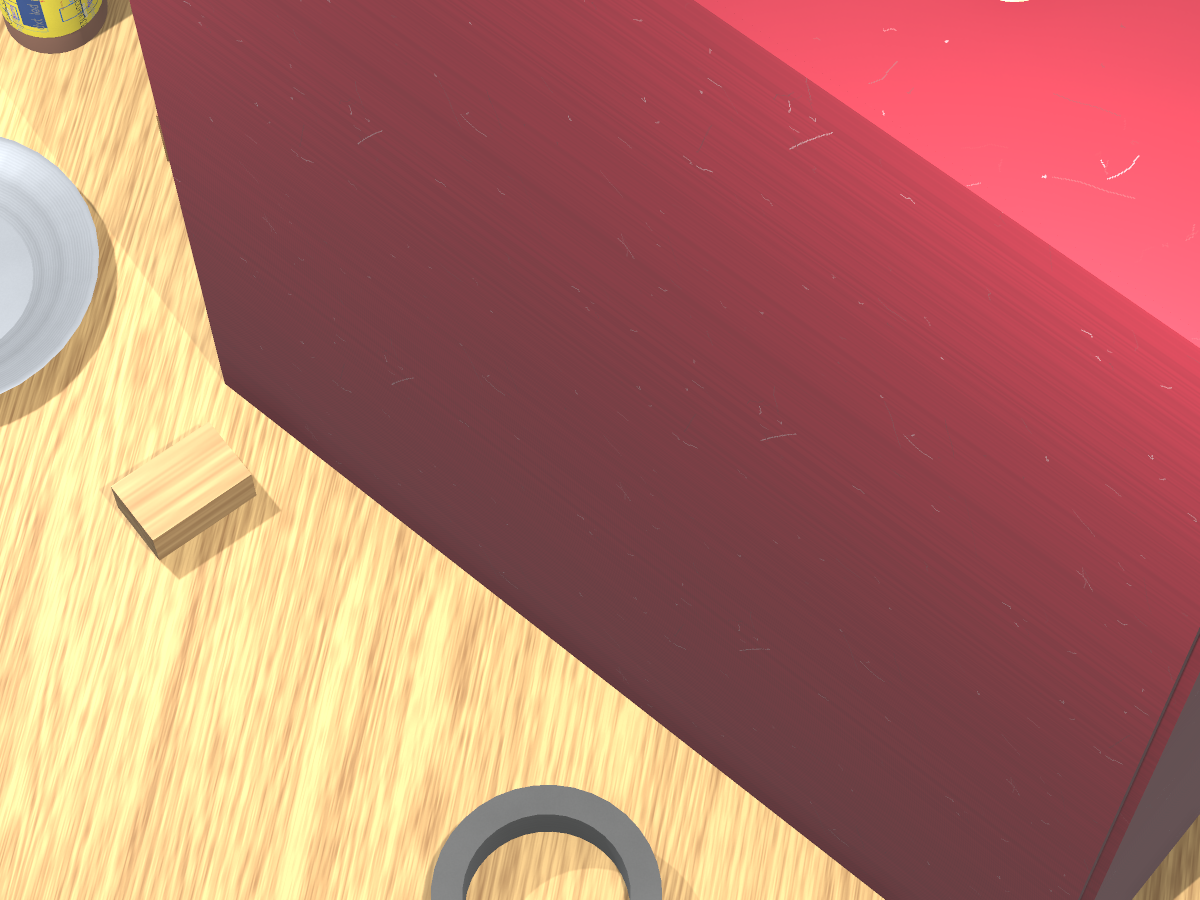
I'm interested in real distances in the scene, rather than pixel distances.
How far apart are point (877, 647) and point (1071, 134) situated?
0.34m

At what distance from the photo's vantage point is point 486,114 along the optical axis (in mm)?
1042

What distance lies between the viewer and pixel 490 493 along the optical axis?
52.54 inches

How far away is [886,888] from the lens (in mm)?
1358

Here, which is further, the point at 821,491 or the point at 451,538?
the point at 451,538

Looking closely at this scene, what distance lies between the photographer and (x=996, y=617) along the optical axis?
105.6 cm

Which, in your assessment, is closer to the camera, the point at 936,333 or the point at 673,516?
the point at 936,333

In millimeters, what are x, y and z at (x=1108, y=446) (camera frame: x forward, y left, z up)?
(907, -154, 1)

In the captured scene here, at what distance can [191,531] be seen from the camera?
1.45m

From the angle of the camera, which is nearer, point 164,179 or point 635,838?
point 635,838

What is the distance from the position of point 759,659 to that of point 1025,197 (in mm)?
435

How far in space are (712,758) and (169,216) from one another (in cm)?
40.5

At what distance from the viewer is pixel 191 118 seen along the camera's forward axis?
49.09 inches

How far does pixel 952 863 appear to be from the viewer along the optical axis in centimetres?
127.3

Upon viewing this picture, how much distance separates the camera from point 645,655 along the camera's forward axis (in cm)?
135.1

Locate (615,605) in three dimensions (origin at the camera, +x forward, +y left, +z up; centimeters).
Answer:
(132.9, -0.7, -6.9)

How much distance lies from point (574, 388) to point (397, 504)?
287mm
